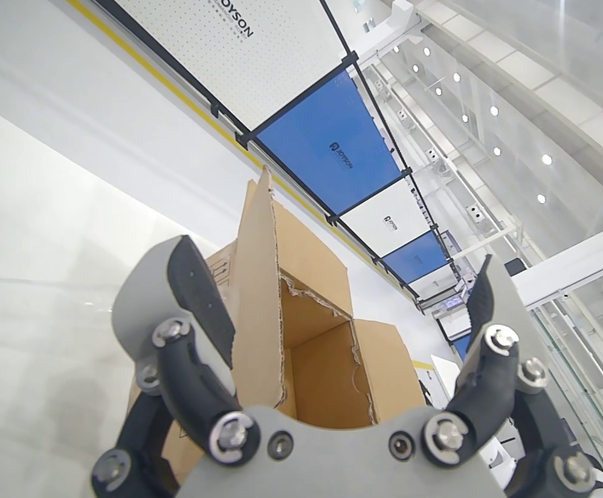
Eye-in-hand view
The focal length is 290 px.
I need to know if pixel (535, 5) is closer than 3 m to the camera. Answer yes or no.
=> No.
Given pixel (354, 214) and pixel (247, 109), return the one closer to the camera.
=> Pixel (247, 109).
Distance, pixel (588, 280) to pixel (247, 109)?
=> 7.27 m.
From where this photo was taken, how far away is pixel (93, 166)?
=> 1.19 m.
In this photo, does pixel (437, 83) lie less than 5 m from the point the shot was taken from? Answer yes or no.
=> No.
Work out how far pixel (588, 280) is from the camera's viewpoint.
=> 5.13 m.
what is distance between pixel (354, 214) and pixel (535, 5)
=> 7.89 m.
